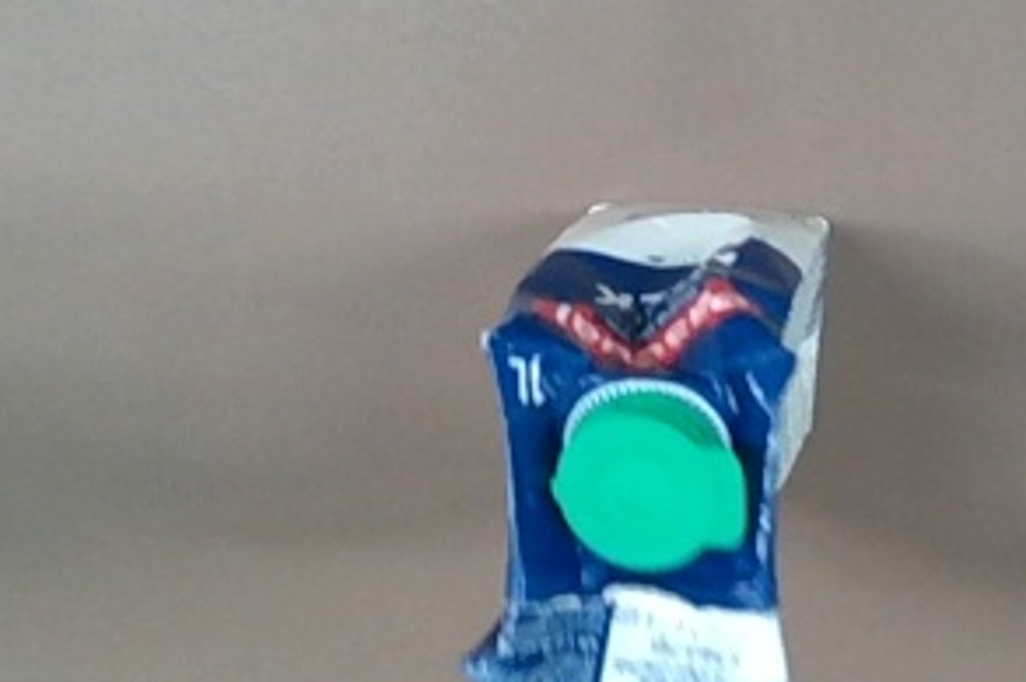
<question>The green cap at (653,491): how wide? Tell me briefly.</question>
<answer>Close to 3.3cm.</answer>
